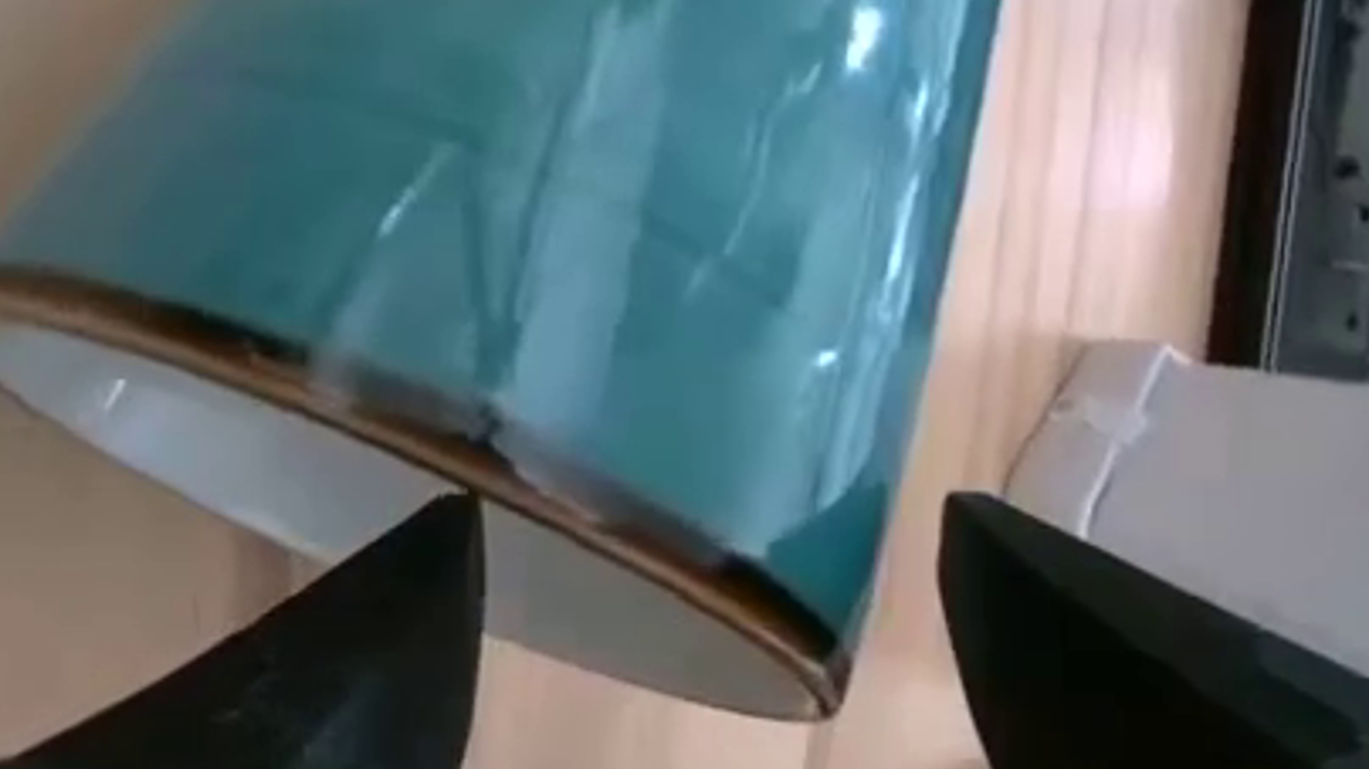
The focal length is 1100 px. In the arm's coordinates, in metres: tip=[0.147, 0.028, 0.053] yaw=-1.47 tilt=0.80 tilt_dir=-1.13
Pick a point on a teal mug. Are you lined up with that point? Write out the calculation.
Teal mug: at (489, 221)
Spot straight below the gripper: (353, 426)
Offset right in the image ≈ -0.029 m, after correcting for the viewing angle (in raw pixels, the point is right of the landing spot)
Offset up in the image ≈ 0.031 m
Image right, in the arm's axes = (cos(yaw), sin(yaw)) = (cos(-1.47), sin(-1.47)) = (0.101, -0.995)
Image up, in the arm's axes = (-sin(yaw), cos(yaw)) = (0.995, 0.101)
Move = offset right × image right + offset up × image up = -0.029 × (0.101, -0.995) + 0.031 × (0.995, 0.101) = (0.028, 0.032) m
Target = tip + move = (0.147, 0.028) + (0.028, 0.032) = (0.175, 0.060) m
Distance to move = √(0.028² + 0.032²) = 0.043 m
Lined up (within 0.02 m)? 0.043 ≥ 0.02, so no
